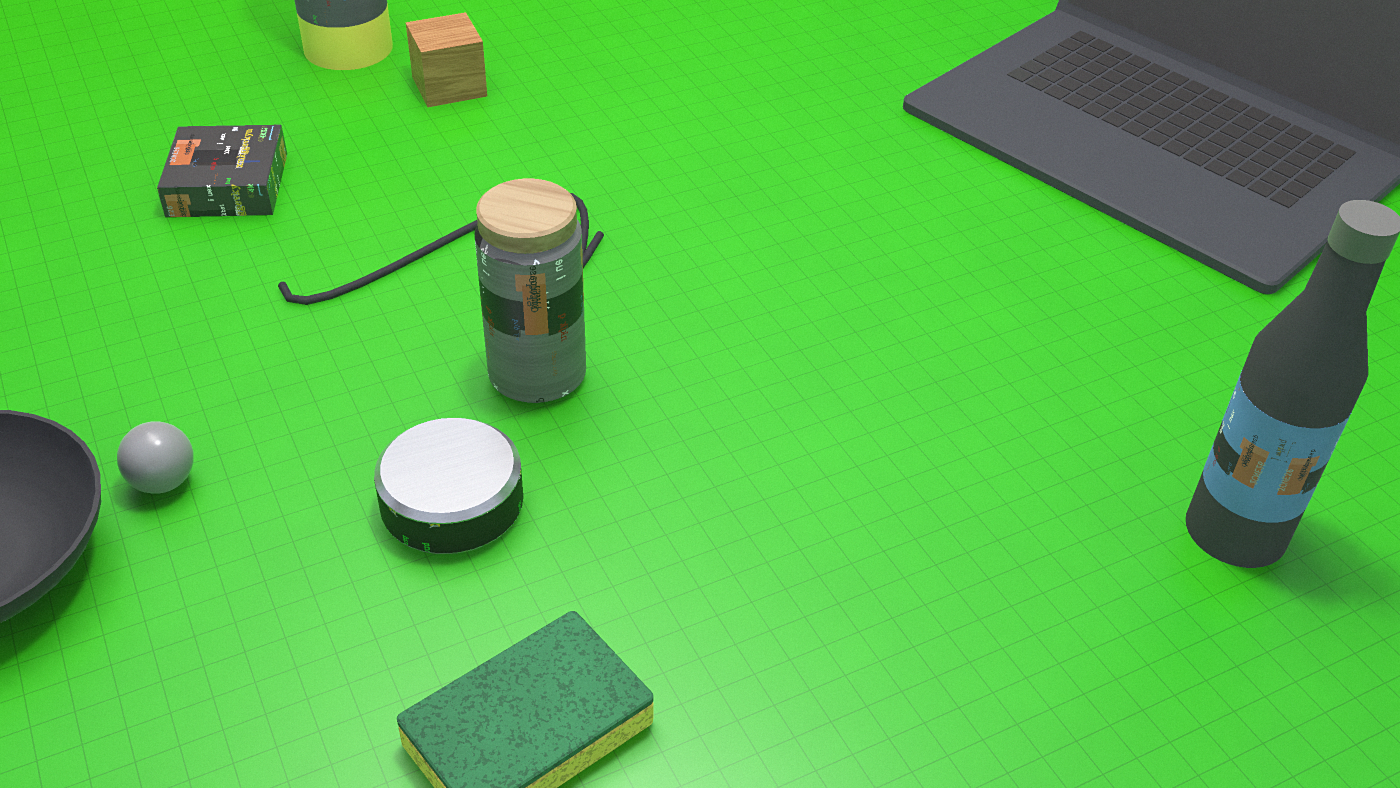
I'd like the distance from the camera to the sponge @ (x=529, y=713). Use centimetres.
72.0 centimeters
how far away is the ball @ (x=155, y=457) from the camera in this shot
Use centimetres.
82.7 centimeters
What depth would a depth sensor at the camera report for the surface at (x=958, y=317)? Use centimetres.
99.7 centimeters
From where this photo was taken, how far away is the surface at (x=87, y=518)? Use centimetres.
80.9 centimeters
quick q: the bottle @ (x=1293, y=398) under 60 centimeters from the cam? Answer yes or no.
no
